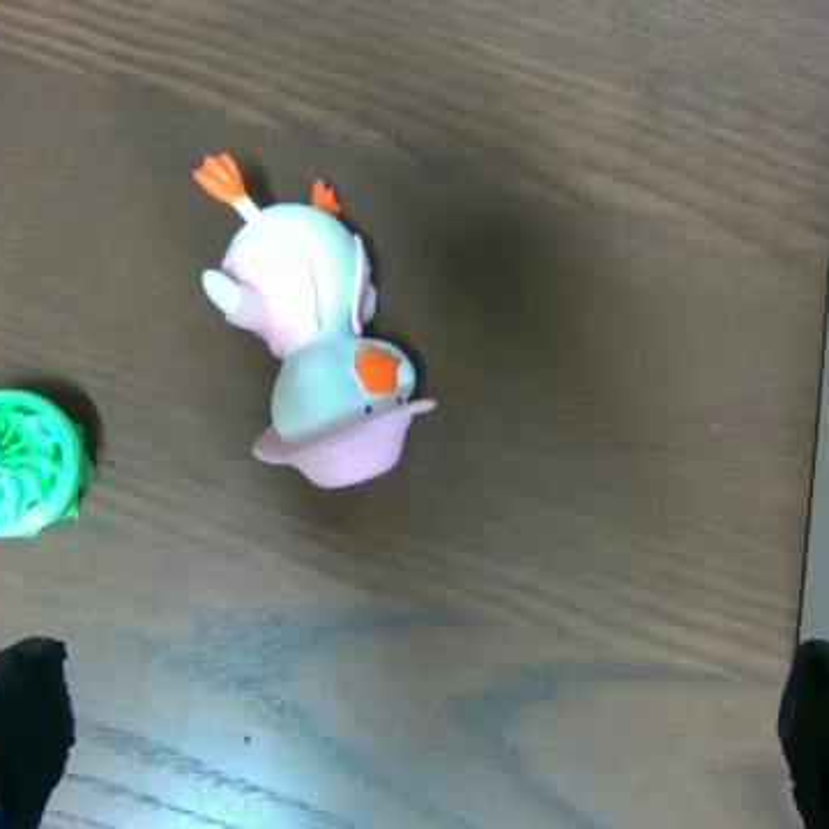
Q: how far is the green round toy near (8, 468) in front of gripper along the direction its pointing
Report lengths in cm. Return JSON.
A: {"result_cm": 15.1}
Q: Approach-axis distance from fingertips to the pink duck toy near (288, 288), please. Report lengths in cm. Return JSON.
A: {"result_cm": 18.2}
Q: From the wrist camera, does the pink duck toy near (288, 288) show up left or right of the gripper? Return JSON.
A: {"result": "left"}
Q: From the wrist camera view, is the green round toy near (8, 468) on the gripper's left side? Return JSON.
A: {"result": true}
